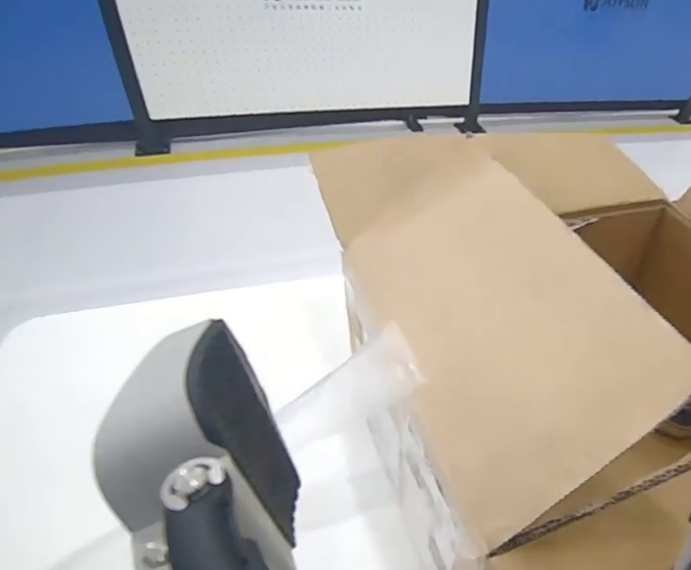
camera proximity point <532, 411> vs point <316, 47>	point <532, 411>
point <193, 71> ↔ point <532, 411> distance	2.3m
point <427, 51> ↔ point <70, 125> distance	1.5m
